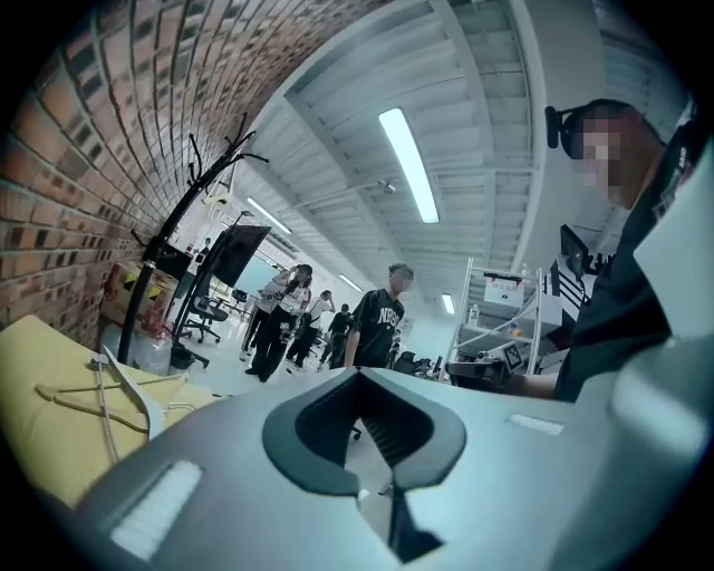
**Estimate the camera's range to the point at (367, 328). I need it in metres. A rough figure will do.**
1.10 metres

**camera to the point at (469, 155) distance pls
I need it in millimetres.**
1156 millimetres

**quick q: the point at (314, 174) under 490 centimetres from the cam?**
yes

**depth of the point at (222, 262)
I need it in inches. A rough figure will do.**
57 inches

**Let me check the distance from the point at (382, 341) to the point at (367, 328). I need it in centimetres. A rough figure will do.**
14 centimetres

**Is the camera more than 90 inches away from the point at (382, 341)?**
no

